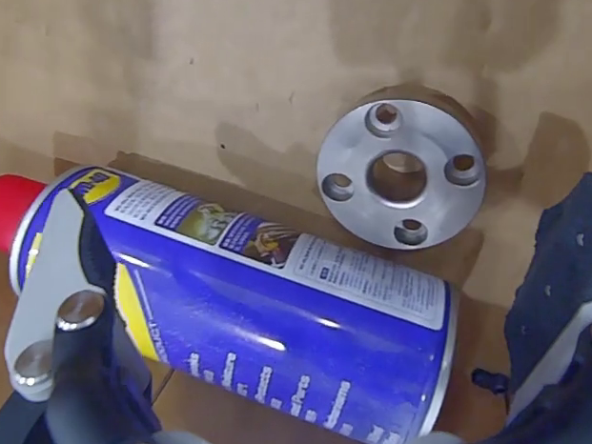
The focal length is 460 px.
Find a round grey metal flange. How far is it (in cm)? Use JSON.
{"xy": [401, 174], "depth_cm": 15.0}
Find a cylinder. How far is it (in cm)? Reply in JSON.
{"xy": [329, 334], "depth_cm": 14.2}
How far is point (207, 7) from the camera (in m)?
0.164
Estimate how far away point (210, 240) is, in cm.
15.7
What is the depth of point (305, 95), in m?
0.169
